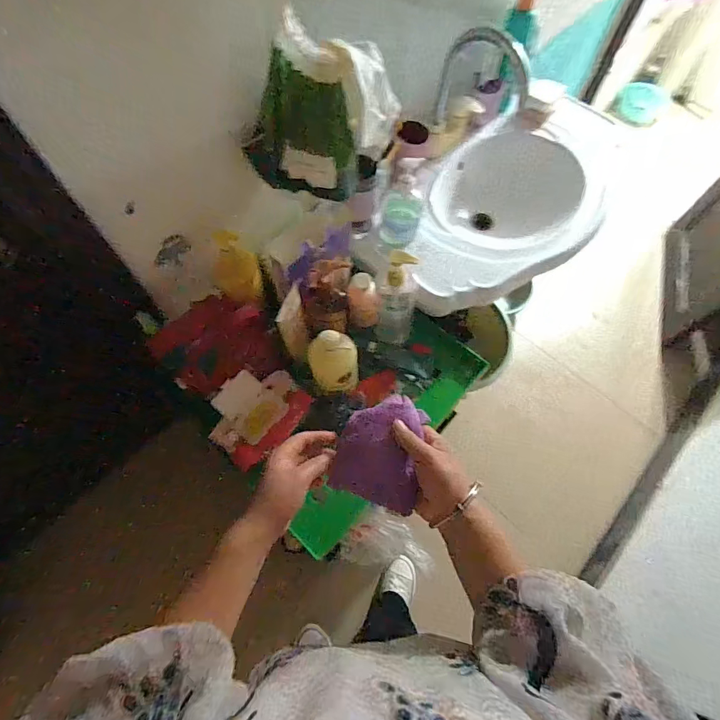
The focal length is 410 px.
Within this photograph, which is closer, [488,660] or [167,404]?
[488,660]

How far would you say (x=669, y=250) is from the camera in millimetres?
1711

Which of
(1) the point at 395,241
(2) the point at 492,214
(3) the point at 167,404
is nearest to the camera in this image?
(3) the point at 167,404

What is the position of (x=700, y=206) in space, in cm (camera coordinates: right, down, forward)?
(131.6, -59.4, 160.2)

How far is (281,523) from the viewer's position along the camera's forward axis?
43.7 centimetres

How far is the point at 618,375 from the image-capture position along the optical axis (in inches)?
59.44

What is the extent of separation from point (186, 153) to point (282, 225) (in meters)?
0.210

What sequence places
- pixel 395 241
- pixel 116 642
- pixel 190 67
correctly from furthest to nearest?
1. pixel 395 241
2. pixel 190 67
3. pixel 116 642

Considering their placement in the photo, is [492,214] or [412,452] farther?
[492,214]

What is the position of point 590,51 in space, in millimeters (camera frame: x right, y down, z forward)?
(820, -1096, 1474)

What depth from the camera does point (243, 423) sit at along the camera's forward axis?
76.4 centimetres

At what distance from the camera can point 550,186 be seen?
1.070 m

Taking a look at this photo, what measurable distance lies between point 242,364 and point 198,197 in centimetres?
29.9

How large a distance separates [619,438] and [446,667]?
133.5 centimetres

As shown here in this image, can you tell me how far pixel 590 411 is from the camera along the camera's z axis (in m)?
1.489

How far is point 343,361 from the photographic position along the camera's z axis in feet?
2.426

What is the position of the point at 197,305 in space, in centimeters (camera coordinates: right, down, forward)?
(-29.3, -9.9, 74.7)

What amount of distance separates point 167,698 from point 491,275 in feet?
2.610

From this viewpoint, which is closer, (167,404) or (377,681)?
(377,681)

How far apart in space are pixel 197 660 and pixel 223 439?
43.9 cm

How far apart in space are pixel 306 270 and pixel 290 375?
19.6cm

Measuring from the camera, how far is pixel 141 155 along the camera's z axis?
0.603 m

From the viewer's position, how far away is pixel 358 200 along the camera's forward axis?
841 mm
